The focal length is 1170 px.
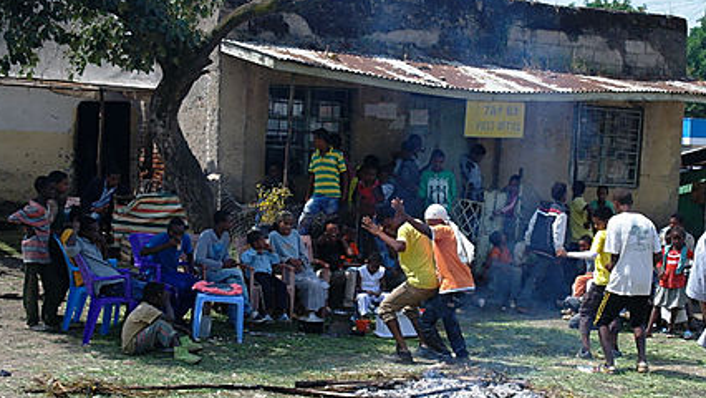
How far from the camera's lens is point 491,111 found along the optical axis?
15723 millimetres

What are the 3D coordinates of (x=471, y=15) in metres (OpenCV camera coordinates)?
(1.73, -2.65, 17.09)

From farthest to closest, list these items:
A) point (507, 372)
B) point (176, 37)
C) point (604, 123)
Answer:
1. point (604, 123)
2. point (176, 37)
3. point (507, 372)

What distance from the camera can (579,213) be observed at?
1626 centimetres

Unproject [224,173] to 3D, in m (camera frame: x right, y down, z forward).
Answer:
(-1.60, -0.31, 14.88)

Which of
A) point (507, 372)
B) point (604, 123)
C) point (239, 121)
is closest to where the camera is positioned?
point (507, 372)

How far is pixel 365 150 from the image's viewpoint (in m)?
16.1

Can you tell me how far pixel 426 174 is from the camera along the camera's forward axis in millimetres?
15352

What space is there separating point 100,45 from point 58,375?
4709 mm

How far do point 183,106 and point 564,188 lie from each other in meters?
5.33

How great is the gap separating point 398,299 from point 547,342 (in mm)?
2548

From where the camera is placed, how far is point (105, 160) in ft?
69.0

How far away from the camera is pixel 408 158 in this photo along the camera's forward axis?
617 inches

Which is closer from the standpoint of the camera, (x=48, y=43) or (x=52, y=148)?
(x=48, y=43)

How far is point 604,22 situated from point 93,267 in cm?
1019

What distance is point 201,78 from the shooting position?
15.7m

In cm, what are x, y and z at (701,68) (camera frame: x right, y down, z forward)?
(1360, -509, 4513)

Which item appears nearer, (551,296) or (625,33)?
(551,296)

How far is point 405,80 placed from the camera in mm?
13942

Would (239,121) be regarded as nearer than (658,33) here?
Yes

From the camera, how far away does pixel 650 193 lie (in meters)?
18.4

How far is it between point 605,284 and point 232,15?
501 centimetres

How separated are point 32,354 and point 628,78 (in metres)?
11.5
